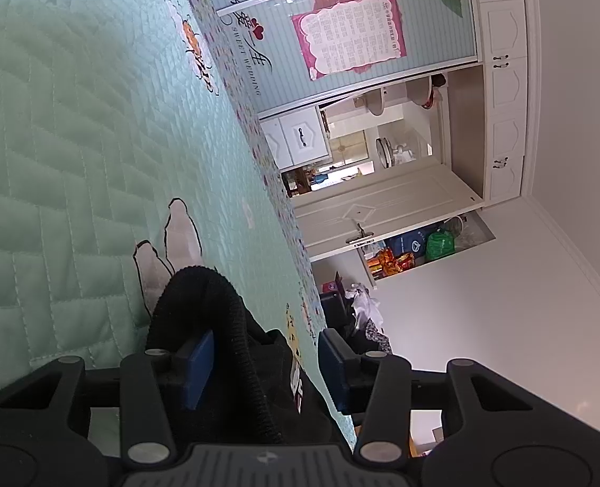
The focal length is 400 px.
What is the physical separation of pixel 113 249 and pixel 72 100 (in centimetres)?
5.8

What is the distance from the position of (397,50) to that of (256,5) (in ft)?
3.025

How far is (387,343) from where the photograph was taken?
2.193 m

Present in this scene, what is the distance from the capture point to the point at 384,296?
9.585 ft

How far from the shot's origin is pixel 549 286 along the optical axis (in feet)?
8.264

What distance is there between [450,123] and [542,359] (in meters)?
2.132

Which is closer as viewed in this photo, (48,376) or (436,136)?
(48,376)

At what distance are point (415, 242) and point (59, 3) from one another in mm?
3209

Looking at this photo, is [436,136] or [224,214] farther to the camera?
[436,136]

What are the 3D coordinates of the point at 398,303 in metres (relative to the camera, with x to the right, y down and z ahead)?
(0.732, 0.441, 2.848)

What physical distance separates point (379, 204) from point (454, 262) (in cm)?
80.7

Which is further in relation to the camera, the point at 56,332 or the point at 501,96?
the point at 501,96

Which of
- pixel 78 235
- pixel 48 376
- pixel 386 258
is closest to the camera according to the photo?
pixel 48 376

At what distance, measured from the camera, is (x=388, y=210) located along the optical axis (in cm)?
324.1

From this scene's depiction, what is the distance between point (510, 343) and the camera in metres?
2.330

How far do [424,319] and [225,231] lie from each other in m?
2.600

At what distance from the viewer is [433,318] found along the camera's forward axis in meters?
2.660

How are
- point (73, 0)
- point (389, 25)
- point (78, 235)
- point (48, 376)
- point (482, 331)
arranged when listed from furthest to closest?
point (482, 331) > point (389, 25) > point (73, 0) > point (78, 235) > point (48, 376)

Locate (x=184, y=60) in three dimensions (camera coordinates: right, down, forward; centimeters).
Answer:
(-11.2, -18.3, 35.3)

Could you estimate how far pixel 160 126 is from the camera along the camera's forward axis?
0.220m

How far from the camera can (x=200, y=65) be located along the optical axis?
0.451m

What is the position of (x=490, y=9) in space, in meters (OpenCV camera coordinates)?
(1.309, -1.546, 2.086)

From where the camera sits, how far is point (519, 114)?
2654 millimetres
